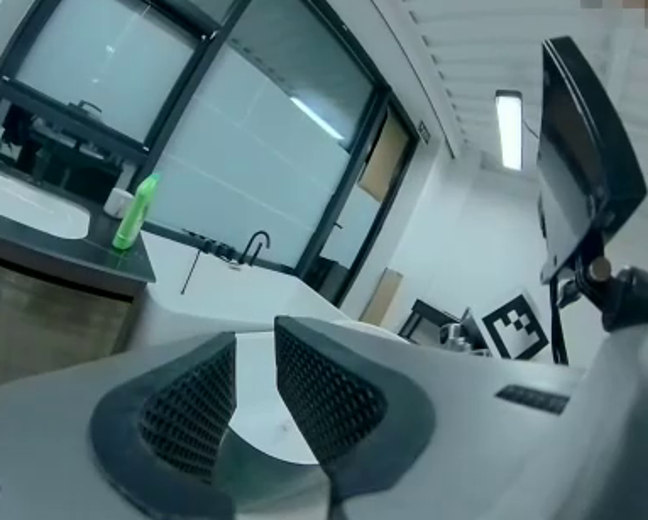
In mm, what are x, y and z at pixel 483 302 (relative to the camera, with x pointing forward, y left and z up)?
(3031, -1889, -555)

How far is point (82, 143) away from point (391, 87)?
8.754 feet

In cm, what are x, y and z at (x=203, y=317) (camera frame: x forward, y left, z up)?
(89.7, 43.4, -23.2)

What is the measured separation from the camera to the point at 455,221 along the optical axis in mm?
3271

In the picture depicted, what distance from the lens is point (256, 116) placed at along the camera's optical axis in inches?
58.00

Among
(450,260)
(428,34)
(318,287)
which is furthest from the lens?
(450,260)

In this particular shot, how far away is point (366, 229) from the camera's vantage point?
3.00 m

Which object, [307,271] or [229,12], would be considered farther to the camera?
[307,271]

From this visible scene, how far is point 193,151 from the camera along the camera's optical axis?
1.30 meters

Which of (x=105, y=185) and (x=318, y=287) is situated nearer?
(x=105, y=185)

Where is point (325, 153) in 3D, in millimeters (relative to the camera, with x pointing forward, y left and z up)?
(2079, -42, 902)

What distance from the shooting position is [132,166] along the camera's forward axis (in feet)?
3.51

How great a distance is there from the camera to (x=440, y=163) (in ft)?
9.95

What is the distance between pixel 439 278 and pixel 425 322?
57.8cm

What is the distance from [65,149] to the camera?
77.4 centimetres

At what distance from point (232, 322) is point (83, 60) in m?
1.48

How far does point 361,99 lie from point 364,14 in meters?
0.78

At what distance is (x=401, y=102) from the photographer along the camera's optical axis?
2426 mm

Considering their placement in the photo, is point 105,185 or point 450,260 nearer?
point 105,185

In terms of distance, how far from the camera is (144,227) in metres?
1.31

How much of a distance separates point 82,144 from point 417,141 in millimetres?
3340

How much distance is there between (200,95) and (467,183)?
3.35 meters

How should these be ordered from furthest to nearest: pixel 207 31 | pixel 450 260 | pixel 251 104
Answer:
pixel 450 260, pixel 251 104, pixel 207 31
